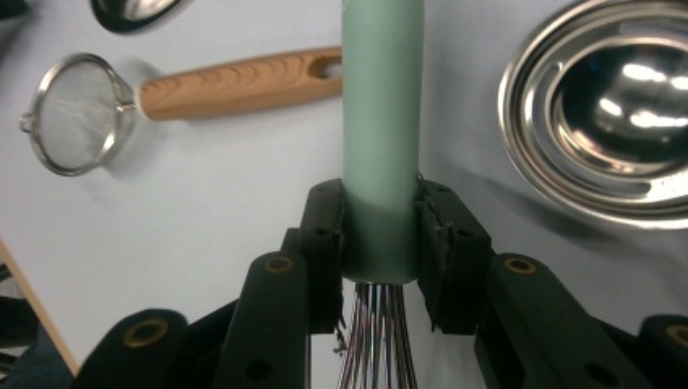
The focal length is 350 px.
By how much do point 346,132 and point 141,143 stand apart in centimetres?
16.9

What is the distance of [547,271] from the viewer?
0.07m

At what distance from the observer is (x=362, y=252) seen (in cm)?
9.5

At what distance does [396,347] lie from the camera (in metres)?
0.10

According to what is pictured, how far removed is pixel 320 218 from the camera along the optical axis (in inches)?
3.35

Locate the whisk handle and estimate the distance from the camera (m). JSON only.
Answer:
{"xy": [382, 122], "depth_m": 0.088}

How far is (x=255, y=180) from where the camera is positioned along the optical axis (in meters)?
0.17

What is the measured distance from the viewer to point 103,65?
19.2 cm

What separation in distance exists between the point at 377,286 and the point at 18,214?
0.29 metres

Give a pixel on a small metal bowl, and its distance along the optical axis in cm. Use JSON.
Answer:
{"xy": [599, 122], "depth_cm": 10.4}

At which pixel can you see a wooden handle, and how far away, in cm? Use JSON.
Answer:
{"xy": [237, 85], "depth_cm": 15.6}

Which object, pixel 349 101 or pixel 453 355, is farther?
pixel 453 355

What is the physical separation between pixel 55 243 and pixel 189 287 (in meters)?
0.12

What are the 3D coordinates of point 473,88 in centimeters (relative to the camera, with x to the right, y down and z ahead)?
(4.9, -4.0, 13.3)

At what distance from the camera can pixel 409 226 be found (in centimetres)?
9.4

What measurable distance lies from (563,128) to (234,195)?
0.14m

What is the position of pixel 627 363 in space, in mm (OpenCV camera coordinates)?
(39, 24, 49)

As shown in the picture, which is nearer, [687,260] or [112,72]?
[687,260]

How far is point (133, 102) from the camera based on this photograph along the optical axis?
19.3 centimetres
